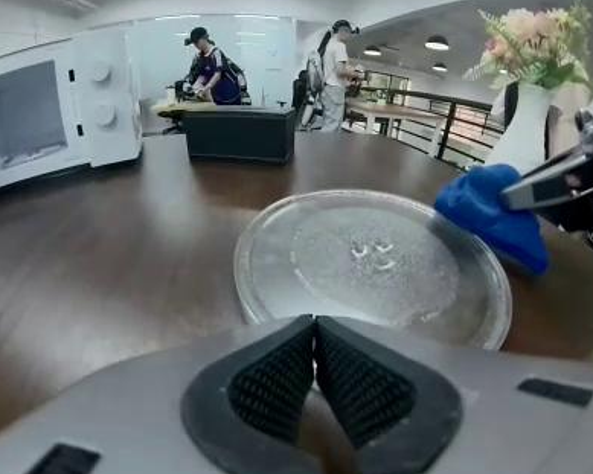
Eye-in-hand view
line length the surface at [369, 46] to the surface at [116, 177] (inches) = 239.7
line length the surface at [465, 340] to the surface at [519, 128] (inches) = 13.0
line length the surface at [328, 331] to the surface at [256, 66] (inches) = 216.5
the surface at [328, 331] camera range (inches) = 4.1
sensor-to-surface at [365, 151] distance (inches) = 20.6
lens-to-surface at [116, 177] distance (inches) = 13.9
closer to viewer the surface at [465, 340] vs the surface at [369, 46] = surface at [465, 340]
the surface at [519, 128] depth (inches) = 9.1
